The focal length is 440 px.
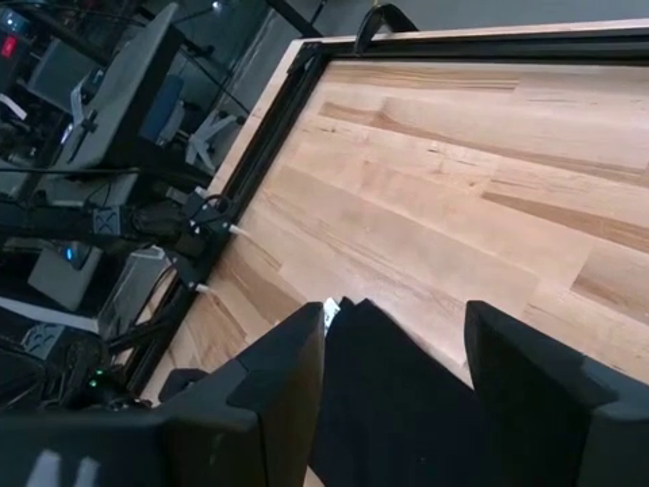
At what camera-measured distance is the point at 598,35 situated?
35.2 centimetres

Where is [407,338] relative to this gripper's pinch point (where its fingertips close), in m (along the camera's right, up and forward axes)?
(0.056, -0.066, 0.280)

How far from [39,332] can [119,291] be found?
2873 mm

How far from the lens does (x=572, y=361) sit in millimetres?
70

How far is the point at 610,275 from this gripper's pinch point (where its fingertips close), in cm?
25.3

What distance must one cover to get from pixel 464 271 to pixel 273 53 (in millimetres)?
3384

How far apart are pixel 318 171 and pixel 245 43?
339.8cm

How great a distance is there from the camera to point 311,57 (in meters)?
0.743

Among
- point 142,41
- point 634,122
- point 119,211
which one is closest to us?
point 634,122

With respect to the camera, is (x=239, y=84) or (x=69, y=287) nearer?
(x=69, y=287)

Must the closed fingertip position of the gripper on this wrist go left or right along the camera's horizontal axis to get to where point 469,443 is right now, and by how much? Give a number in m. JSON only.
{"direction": "right", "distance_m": 0.084}

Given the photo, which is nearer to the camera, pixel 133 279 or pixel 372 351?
pixel 372 351

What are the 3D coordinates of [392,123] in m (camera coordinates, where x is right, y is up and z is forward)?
(0.085, 0.147, 0.537)

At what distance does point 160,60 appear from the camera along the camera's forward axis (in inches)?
47.43

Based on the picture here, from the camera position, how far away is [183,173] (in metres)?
1.253

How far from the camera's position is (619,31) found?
339 mm

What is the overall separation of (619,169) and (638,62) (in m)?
0.096

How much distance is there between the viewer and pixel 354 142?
1.915ft

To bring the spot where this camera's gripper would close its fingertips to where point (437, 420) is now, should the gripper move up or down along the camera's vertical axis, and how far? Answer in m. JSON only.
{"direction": "down", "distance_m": 0.116}

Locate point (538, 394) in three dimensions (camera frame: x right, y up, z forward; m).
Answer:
(0.035, -0.024, 0.068)

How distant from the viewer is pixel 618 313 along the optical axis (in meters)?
0.276

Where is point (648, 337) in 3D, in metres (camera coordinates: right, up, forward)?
(0.202, -0.059, 0.258)

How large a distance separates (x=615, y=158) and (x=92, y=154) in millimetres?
1199

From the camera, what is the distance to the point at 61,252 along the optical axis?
1236 millimetres

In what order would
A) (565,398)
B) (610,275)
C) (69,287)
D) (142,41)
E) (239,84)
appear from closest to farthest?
1. (565,398)
2. (610,275)
3. (69,287)
4. (142,41)
5. (239,84)

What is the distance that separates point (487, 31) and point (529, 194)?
0.208 m
